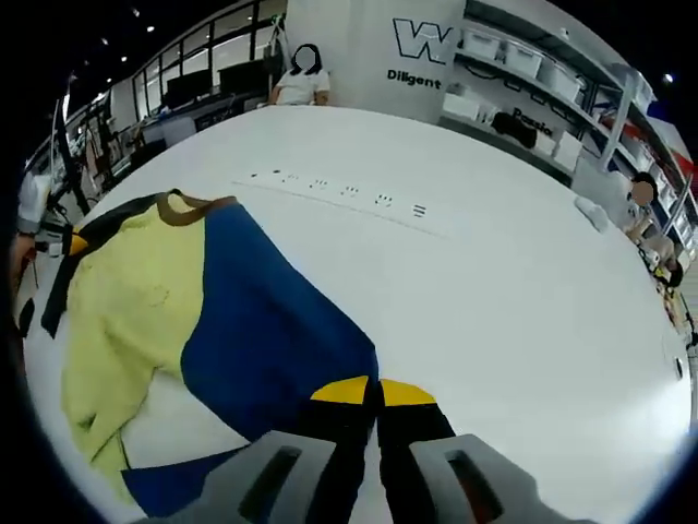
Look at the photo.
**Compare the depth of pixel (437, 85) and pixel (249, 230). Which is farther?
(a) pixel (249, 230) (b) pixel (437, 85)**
(b)

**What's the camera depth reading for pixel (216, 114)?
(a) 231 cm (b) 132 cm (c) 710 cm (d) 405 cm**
(b)

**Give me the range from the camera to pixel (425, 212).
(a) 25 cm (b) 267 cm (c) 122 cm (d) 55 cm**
(a)

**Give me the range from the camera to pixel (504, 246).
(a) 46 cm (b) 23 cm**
(b)

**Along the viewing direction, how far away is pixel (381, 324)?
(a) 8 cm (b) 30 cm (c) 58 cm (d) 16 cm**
(d)

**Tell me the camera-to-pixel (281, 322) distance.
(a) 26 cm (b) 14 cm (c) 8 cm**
(b)

